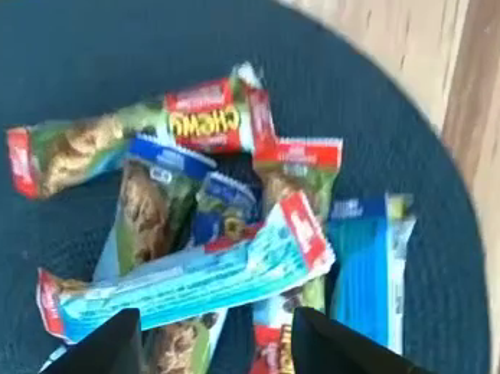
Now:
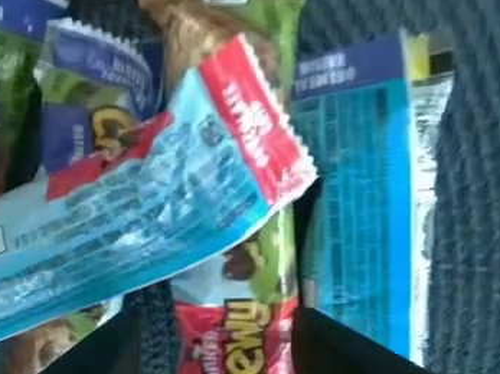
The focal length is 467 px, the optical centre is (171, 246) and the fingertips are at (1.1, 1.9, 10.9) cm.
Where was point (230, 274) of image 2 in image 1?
[286, 309]
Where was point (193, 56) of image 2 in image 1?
[277, 196]
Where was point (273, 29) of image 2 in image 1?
[318, 187]
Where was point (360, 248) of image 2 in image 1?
[360, 304]
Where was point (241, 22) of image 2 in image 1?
[302, 184]
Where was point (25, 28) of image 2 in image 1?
[194, 174]
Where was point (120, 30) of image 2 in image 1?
[241, 179]
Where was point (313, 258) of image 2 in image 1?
[334, 308]
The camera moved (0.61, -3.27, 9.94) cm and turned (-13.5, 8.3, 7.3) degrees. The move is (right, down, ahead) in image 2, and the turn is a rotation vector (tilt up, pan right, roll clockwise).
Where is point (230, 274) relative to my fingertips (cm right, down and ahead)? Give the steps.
Match in image 1: (286, 309)
Lens distortion: small
With the camera's turn undone = (286, 309) rotated by (13.5, -8.3, -7.3) degrees = (216, 188)
Shift in y = 188 - 274 = -86 px
Pixels from centre = 188 - 246 = -58 px
Depth = (focal length * move down - pixels from centre * move ahead) / shift = (467 * (-3.27) - (-58) * 9.94) / (-86) = (-1527.09 - (-576.52)) / (-86) = -950.57 / (-86) = 11.1 cm
Right of the camera = (x - centre x) * depth / focal length = (230 - 171) * 11.1 / 467 = 1.4 cm
Down from the camera = (y - centre y) * depth / focal length = (274 - 246) * 11.1 / 467 = 0.7 cm
From the fingertips = (right, down, depth) - fingertips = (1.4, 0.7, 11.1) - (1.1, 1.9, 10.9) = (0.3, -1.2, 0.2) cm
Between the fingers? maybe
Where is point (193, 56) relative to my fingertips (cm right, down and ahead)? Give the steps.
Match in image 1: (277, 196)
Lens distortion: small, but there's too little parallax to triangulate reliably
Depth ~ 9.2 cm
Right of the camera = (x - centre x) * depth / focal length = (193 - 171) * 9.2 / 467 = 0.4 cm
Down from the camera = (y - centre y) * depth / focal length = (56 - 246) * 9.2 / 467 = -3.7 cm
From the fingertips = (right, down, depth) - fingertips = (0.4, -3.7, 9.2) - (1.1, 1.9, 10.9) = (-0.7, -5.6, -1.7) cm
Between the fingers? no
